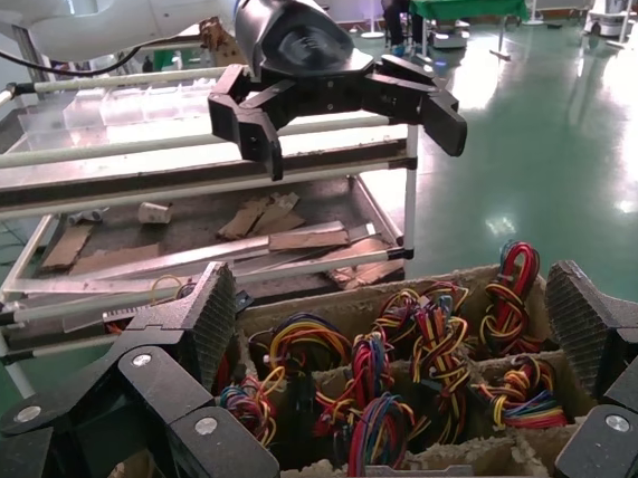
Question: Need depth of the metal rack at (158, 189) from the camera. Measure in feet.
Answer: About 3.9 ft

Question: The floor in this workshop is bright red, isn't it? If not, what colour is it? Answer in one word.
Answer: Green

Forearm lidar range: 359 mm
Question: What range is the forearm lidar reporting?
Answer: The forearm lidar is reporting a range of 359 mm.

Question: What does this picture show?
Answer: A robot gripper is poised over a divided cardboard box of bundled multicoloured wires, with another robotic gripper and a rack behind it in a workshop.

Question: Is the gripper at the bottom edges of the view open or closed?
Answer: It is open

